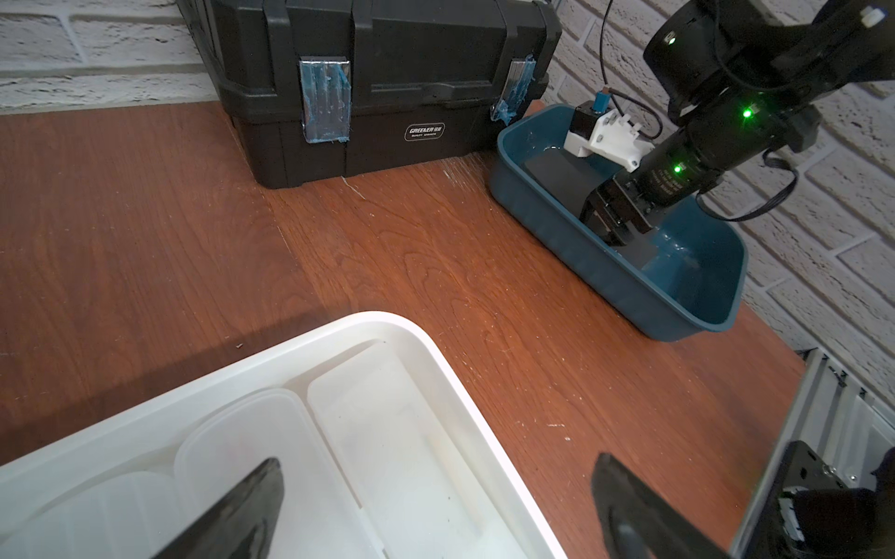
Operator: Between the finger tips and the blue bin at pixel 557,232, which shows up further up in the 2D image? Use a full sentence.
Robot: In the 2D image, the blue bin at pixel 557,232 appears further up.
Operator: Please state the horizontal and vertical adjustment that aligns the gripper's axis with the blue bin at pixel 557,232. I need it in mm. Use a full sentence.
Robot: The alignment correction needed for the blue bin at pixel 557,232 in the end effector's frame is 151 mm to the right and 34 mm down.
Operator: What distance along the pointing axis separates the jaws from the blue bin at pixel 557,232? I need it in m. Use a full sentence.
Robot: The gripper's remaining advance to be level with the blue bin at pixel 557,232 is 0.329 m.
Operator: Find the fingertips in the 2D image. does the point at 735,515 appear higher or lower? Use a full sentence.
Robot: In the 2D image, the point at 735,515 appears lower than the fingertips.
